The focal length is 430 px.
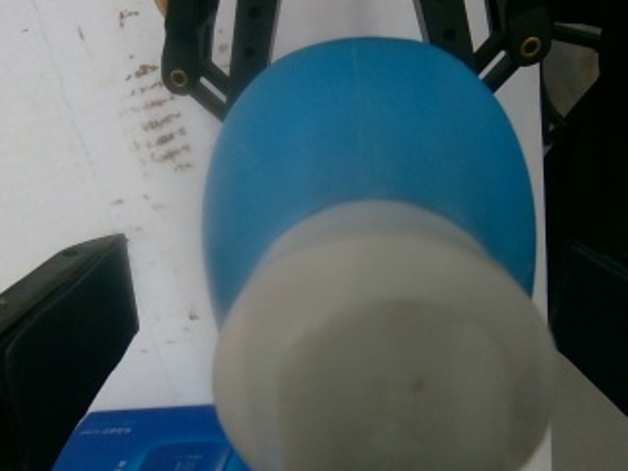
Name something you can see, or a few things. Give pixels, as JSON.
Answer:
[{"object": "whitish cap", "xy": [393, 362]}]

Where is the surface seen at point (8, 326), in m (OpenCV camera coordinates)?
(-0.044, 0.013, 0.059)

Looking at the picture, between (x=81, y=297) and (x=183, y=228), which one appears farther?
(x=183, y=228)

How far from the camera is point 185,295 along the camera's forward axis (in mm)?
324

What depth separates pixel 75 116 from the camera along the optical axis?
287 mm

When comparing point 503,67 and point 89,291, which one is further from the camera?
point 503,67

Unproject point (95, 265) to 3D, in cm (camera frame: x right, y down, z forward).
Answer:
(-4.2, 0.6, 7.9)

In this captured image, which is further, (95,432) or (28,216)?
(95,432)

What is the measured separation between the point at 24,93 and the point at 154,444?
0.273 metres

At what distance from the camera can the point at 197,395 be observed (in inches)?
13.89

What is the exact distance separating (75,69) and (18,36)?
0.142 feet

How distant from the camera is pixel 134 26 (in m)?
0.265

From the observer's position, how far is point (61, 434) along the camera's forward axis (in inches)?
2.74

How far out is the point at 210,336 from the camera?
33.3 centimetres

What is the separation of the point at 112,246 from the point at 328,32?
21.8 centimetres

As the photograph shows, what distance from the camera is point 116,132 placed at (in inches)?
11.33

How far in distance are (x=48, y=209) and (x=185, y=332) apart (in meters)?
0.140

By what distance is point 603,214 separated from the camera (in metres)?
0.396
